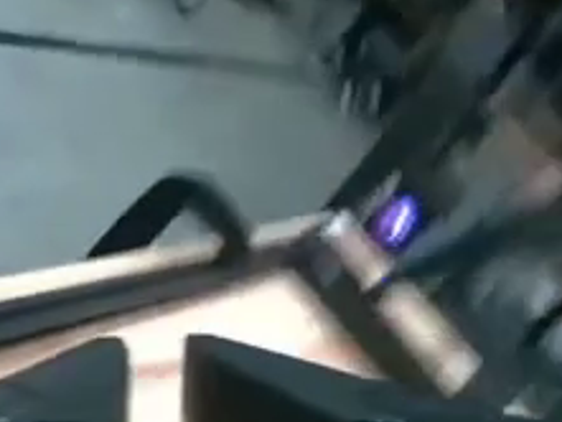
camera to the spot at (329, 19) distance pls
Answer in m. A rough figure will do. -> Looks like 5.56 m.
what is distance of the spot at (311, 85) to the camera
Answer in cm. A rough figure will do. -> Maybe 442 cm.
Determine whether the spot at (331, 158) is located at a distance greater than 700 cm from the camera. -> no
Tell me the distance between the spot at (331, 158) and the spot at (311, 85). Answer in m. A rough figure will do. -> Around 0.72 m.
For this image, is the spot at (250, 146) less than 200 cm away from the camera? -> no
